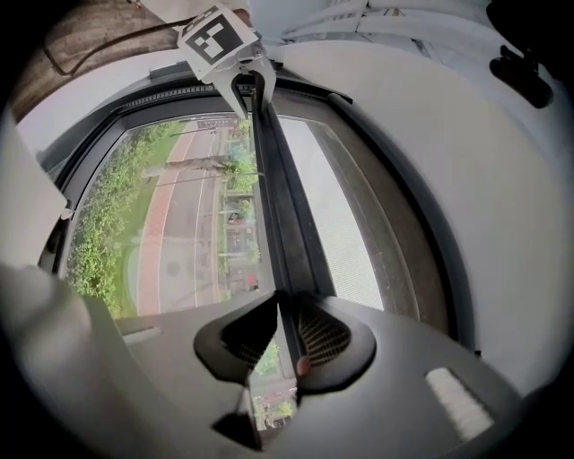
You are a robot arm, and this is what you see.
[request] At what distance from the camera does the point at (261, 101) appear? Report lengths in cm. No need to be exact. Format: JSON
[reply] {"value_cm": 19}
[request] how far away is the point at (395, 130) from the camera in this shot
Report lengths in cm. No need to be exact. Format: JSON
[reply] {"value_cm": 29}
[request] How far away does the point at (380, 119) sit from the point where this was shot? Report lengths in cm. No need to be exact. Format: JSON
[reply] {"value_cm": 33}
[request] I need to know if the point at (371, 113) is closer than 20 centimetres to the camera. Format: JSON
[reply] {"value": false}
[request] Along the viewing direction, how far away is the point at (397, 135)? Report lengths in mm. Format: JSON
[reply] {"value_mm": 292}
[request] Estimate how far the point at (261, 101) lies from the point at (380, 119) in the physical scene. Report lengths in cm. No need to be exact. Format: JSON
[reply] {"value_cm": 40}
